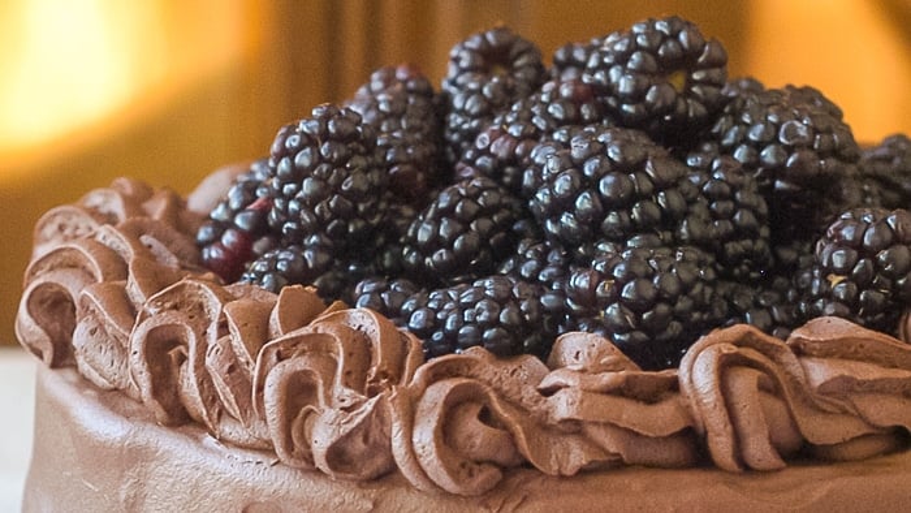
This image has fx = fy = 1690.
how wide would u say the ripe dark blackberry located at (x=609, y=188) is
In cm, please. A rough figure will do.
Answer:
About 2 centimetres, judging by the image.
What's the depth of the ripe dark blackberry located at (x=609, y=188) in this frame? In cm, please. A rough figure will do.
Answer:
Around 27 centimetres.
